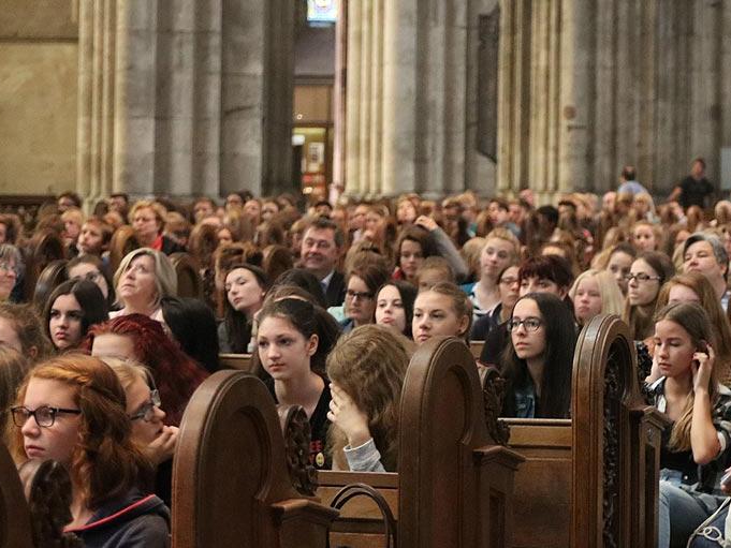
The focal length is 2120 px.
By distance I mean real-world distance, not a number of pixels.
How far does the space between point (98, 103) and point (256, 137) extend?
6.33 feet

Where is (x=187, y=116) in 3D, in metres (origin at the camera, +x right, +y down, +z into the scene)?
(-2.10, -1.86, 25.11)

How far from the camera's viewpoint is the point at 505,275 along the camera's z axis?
41.9 ft

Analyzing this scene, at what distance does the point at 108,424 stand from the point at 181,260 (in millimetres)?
8310

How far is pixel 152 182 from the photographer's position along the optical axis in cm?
2485

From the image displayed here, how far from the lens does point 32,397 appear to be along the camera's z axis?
5.66 m

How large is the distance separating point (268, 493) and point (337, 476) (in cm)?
149

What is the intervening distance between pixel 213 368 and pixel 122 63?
1487cm

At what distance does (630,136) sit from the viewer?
43.4 m

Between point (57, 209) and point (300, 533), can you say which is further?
point (57, 209)

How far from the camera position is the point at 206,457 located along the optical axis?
5189 mm

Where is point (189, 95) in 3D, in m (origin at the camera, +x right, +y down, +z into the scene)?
(-2.07, -2.10, 25.09)

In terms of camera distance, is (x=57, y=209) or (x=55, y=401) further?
(x=57, y=209)

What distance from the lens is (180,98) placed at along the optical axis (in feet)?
82.3

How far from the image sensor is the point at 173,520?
17.1ft

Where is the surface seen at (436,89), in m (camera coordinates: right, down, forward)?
(1.06, -2.76, 31.69)

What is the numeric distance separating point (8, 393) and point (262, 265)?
25.4 feet

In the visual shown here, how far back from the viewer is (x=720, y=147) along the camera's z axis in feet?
152

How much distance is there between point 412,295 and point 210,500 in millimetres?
6277

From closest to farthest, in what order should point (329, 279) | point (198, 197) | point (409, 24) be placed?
1. point (329, 279)
2. point (198, 197)
3. point (409, 24)

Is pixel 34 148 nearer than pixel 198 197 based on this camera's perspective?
No

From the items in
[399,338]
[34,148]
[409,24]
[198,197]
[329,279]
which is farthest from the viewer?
[34,148]

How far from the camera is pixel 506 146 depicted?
4142 cm
